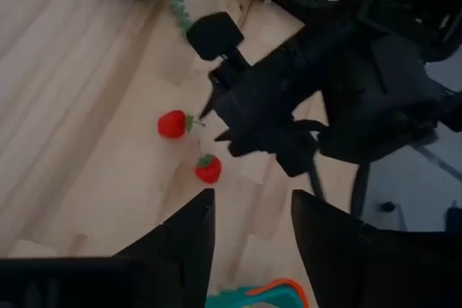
- jaw tip to the small red toy strawberry at (208, 166) distance: 11.0 inches.
